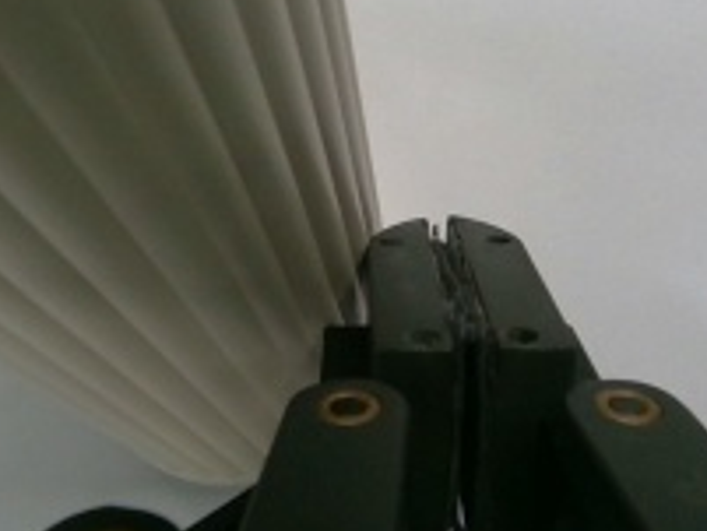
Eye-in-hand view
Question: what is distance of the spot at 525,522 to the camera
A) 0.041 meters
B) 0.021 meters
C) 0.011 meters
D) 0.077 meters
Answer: D)

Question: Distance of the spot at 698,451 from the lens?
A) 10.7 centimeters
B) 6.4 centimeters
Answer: B)

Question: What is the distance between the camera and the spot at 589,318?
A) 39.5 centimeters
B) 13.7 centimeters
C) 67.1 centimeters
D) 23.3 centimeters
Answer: B)

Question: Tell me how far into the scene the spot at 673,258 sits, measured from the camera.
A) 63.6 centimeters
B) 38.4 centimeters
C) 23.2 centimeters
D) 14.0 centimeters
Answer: D)

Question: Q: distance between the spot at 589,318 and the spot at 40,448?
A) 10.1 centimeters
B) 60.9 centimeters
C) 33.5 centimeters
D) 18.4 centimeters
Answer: A)

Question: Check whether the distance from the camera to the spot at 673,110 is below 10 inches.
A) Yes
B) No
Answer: A)

